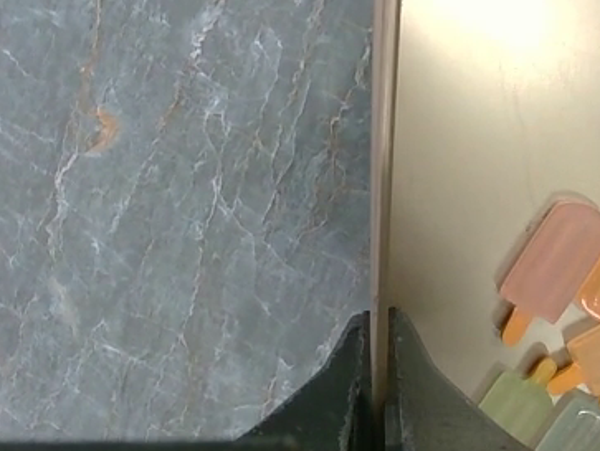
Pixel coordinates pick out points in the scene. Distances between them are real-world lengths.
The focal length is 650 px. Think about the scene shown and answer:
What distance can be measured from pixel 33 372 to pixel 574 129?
25.2 centimetres

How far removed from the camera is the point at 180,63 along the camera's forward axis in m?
0.248

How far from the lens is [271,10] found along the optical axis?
0.230 meters

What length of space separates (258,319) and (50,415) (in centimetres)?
11.9

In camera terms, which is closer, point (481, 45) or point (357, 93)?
point (481, 45)

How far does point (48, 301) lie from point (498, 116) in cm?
21.5

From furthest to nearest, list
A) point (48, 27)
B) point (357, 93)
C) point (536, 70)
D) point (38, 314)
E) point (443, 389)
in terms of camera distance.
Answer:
point (38, 314) > point (48, 27) > point (357, 93) > point (536, 70) > point (443, 389)

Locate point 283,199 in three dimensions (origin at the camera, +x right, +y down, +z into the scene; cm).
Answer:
(-0.5, -0.9, 23.6)

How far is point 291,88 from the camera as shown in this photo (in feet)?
0.753

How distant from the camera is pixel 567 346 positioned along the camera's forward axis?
16.1 cm

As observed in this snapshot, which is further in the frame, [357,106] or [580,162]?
[357,106]

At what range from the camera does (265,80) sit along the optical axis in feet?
0.767

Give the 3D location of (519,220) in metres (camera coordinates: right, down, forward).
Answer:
(0.055, -0.001, 0.157)

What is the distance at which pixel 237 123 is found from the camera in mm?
241

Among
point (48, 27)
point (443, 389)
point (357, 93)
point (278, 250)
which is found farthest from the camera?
point (48, 27)

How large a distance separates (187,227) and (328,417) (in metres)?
0.176

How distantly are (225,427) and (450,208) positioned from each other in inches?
5.76

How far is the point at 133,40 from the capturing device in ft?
0.842

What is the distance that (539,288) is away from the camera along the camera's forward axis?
0.159 metres

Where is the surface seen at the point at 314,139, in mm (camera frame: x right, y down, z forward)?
(6, -30, 228)

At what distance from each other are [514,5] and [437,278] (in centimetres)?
6.9

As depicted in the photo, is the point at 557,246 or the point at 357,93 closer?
the point at 557,246

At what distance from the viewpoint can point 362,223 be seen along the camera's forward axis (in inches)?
8.79
